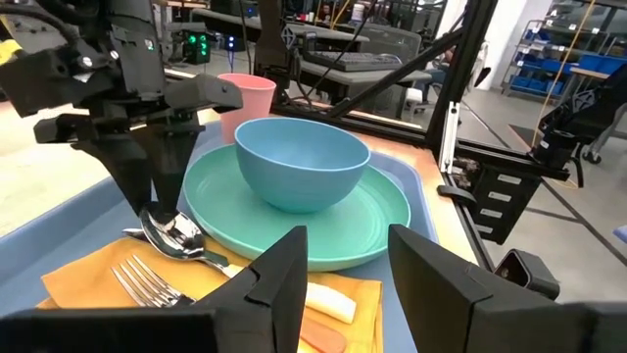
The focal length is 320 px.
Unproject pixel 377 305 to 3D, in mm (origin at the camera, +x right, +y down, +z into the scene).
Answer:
(51, 103, 260)

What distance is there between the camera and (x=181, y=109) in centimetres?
22.7

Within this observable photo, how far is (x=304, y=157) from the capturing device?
415 millimetres

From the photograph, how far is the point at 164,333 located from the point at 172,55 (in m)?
5.497

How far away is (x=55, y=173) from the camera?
0.362 m

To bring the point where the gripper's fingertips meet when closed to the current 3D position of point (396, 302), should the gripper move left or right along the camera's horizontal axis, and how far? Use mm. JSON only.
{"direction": "right", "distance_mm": 61}

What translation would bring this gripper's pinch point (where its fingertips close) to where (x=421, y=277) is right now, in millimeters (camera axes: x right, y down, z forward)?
(17, 6, -30)

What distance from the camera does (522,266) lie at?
27.5 centimetres

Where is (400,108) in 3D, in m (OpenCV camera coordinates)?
(0.603, -0.513, 2.270)

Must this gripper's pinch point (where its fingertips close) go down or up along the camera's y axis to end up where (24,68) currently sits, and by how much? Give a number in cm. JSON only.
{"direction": "up", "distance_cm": 8.8}

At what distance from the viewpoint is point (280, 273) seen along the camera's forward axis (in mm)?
72

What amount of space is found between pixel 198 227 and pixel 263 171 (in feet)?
0.251

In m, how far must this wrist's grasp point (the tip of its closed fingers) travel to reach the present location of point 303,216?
0.243

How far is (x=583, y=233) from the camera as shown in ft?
7.669

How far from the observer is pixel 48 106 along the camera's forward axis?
0.201 meters

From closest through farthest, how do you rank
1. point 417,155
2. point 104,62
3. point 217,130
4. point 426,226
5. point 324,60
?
point 104,62 < point 426,226 < point 217,130 < point 417,155 < point 324,60

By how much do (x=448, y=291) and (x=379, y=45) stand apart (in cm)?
256.2

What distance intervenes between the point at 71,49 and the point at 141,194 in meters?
0.126

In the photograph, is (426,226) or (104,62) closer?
(104,62)

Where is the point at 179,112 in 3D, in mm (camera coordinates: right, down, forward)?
(-99, -49, 230)

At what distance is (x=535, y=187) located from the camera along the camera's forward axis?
26.21 inches

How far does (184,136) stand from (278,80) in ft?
1.501

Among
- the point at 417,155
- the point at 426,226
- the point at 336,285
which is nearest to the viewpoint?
the point at 336,285

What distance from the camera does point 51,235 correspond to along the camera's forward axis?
0.865 feet

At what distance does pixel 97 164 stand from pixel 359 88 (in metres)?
0.714

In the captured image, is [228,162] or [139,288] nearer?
[139,288]
